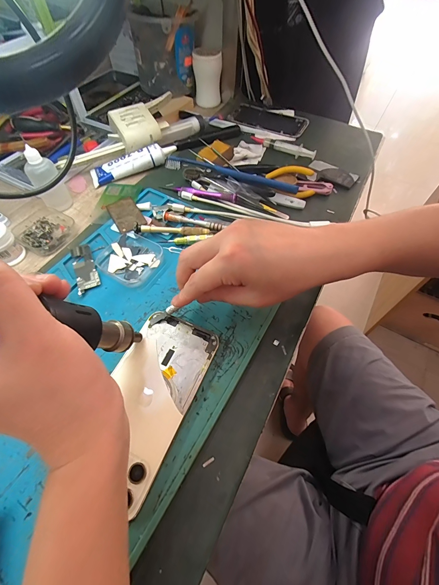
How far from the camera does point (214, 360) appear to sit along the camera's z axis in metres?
0.267

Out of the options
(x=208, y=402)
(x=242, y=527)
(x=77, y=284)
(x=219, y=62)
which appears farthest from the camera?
(x=219, y=62)

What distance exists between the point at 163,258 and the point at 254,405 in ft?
0.637

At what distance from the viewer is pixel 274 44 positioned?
51.4cm

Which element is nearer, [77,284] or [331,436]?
[77,284]

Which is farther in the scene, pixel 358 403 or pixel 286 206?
pixel 358 403

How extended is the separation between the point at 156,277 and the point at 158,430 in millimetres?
163

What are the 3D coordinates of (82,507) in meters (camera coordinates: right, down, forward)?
(-0.068, 0.106, 0.135)

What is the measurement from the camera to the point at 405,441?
42.9cm

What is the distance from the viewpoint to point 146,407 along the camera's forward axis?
0.235 metres

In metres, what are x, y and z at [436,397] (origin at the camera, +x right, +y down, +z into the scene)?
(0.791, 0.381, 0.998)

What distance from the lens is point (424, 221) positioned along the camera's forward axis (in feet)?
0.801

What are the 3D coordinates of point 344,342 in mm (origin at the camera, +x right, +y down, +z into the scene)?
(248, 100, 542)

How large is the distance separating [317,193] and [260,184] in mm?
87

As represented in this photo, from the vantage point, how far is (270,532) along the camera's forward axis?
35.8cm

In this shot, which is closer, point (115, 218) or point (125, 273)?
point (125, 273)

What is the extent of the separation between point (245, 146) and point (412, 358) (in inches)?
40.54

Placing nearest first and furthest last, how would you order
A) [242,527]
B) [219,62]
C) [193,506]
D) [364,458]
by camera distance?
[193,506], [242,527], [364,458], [219,62]

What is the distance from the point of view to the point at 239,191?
0.387 meters

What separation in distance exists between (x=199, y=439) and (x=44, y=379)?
0.144 metres

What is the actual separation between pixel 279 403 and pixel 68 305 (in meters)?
0.886

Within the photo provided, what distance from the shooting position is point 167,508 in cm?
20.4

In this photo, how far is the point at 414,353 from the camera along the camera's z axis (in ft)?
3.459
